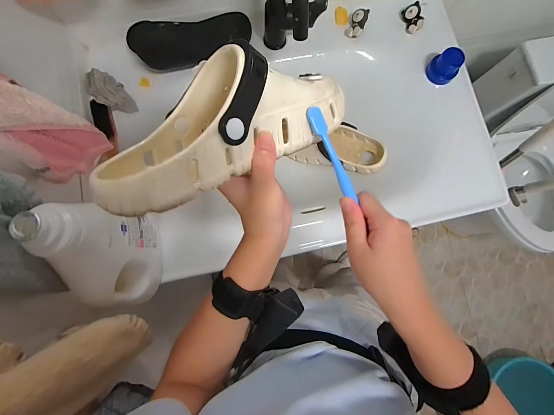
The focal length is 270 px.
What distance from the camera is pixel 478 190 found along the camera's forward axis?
56.9 cm

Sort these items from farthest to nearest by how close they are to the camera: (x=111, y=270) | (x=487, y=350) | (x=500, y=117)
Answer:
1. (x=487, y=350)
2. (x=500, y=117)
3. (x=111, y=270)

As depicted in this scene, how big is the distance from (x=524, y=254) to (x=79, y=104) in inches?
75.01

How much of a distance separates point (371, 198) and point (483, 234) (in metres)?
1.454

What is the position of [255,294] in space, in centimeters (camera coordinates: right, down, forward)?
(-2.3, 9.3, 28.5)

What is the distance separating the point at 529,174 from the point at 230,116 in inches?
55.64

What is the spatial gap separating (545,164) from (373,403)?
1.282 m

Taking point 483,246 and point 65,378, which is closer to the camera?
point 65,378

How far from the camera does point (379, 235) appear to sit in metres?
0.238

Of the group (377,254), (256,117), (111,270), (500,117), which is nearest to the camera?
(256,117)

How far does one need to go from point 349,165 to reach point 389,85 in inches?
8.40

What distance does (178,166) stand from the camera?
178 mm

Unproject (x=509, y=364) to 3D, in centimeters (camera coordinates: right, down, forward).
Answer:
(108.2, 73.3, 124.7)

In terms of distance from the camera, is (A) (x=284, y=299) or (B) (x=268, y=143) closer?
(B) (x=268, y=143)

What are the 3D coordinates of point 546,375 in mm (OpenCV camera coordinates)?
(1171, 732, 1163)

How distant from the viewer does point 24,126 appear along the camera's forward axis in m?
0.303

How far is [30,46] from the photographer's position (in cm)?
41.9

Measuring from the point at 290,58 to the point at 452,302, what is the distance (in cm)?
137.8

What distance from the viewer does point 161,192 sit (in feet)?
0.571

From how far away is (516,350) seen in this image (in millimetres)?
1275

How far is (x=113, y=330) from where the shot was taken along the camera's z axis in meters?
0.328

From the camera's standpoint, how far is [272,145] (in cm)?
22.1

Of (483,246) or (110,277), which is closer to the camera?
(110,277)
